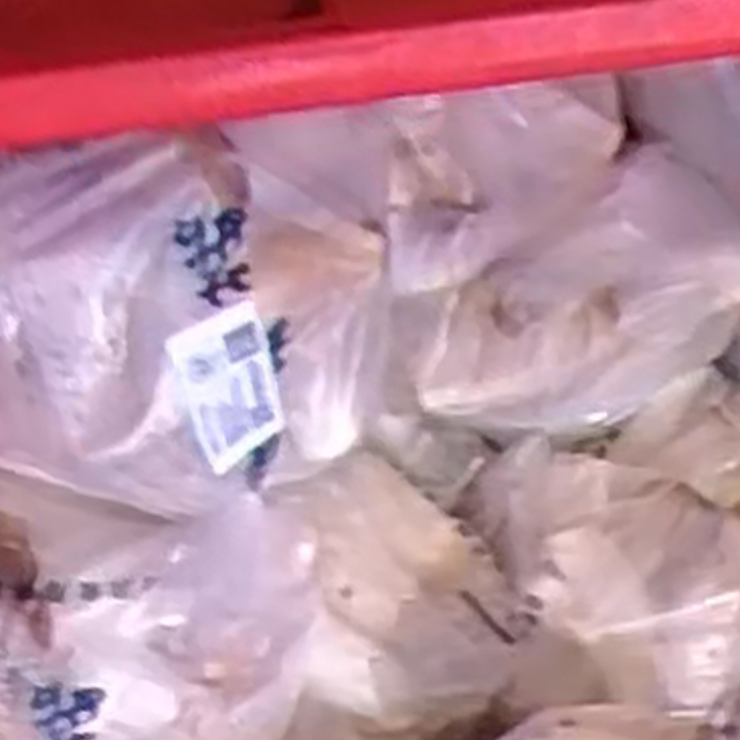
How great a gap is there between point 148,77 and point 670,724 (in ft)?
1.072

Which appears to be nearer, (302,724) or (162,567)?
(162,567)

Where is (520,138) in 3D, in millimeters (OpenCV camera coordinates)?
(57, -87, 596)

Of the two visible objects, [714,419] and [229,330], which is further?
[714,419]

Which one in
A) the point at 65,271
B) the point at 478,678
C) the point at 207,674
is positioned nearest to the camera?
the point at 65,271

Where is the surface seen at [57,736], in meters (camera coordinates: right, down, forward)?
(-0.100, 0.118, 0.518)

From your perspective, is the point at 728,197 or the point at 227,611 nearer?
the point at 227,611

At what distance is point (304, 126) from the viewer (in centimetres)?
53.9

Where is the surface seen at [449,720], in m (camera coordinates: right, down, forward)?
(0.031, 0.136, 0.613)

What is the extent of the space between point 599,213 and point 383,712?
207 millimetres

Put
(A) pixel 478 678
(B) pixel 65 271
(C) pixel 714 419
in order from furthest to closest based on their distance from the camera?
1. (C) pixel 714 419
2. (A) pixel 478 678
3. (B) pixel 65 271

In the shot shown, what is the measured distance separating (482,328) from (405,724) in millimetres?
158

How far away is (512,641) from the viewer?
60.6 cm

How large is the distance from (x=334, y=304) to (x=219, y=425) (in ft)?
0.186

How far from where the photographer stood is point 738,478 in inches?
27.36

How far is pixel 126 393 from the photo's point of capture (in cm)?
47.9

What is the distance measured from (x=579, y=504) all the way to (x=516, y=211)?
4.73 inches

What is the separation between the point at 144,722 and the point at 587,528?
0.193 metres

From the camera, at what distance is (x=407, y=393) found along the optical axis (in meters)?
0.654

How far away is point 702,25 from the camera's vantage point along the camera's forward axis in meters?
0.350

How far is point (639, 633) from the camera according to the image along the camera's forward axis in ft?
2.001

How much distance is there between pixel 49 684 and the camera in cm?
50.9

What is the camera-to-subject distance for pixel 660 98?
0.610 m
